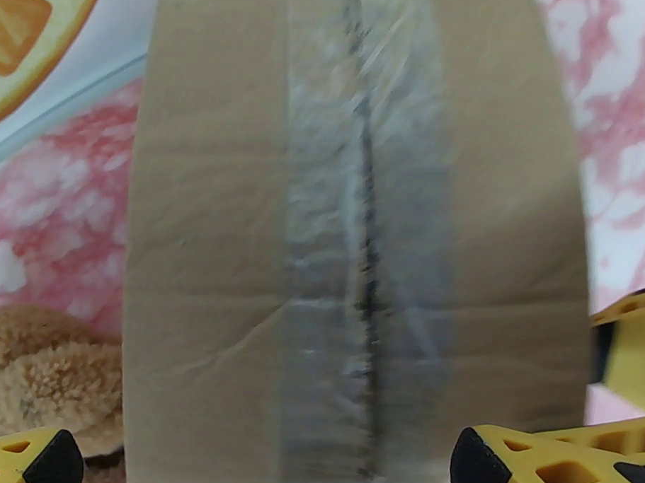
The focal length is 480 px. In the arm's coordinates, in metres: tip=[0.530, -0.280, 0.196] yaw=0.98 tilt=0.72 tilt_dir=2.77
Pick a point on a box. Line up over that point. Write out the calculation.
Box: at (357, 278)
Spot straight below the gripper: (255, 425)
Offset right in the picture: about 0.026 m
Offset up in the picture: about 0.037 m
Picture right, in the arm's axes = (cos(yaw), sin(yaw)) = (cos(0.98), sin(0.98)) = (0.557, 0.830)
Picture up, in the arm's axes = (-sin(yaw), cos(yaw)) = (-0.830, 0.557)
Move = offset right * picture right + offset up * picture up = 0.026 * (0.557, 0.830) + 0.037 * (-0.830, 0.557) = (-0.016, 0.042) m
New position = tip + move = (0.530, -0.280) + (-0.016, 0.042) = (0.514, -0.238) m
Length of the move = sqrt((-0.016)^2 + 0.042^2) = 0.045 m
Lined up to begin with (within 0.02 m)? 0.045 >= 0.02, so no
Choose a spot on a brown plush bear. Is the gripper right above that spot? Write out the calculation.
Brown plush bear: at (30, 368)
Spot straight below the gripper: (255, 425)
Offset right in the picture: about -0.112 m
Offset up in the picture: about 0.004 m
Picture right, in the arm's axes = (cos(yaw), sin(yaw)) = (cos(0.98), sin(0.98)) = (0.557, 0.830)
Picture up, in the arm's axes = (-sin(yaw), cos(yaw)) = (-0.830, 0.557)
Move = offset right * picture right + offset up * picture up = -0.112 * (0.557, 0.830) + 0.004 * (-0.830, 0.557) = (-0.066, -0.091) m
New position = tip + move = (0.530, -0.280) + (-0.066, -0.091) = (0.464, -0.371) m
Length of the move = sqrt((-0.066)^2 + (-0.091)^2) = 0.112 m
Lined up (within 0.02 m)? 0.112 >= 0.02, so no
